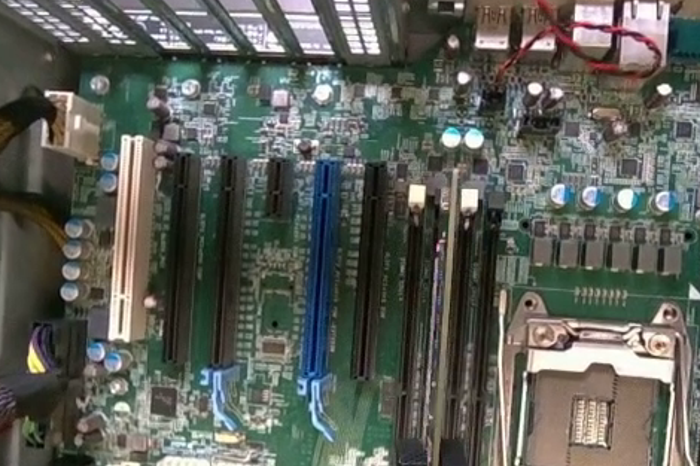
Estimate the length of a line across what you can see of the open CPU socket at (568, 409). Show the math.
Physical size ≈ 7.7 cm
Opposite edges: (499, 404), (688, 418)
Apparent size = √((688 - 499)² + (418 - 404)²) = 190 px
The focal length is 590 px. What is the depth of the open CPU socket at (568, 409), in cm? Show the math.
Depth = focal length × physical size / apparent size = 590 × 7.7 / 190 = 23.9 cm
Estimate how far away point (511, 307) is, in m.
0.244
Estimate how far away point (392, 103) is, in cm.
24.8
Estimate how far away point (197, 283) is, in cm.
25.4
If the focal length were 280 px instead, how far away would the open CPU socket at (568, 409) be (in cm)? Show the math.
Depth = focal length × physical size / apparent size = 280 × 7.7 / 190 = 11.3 cm
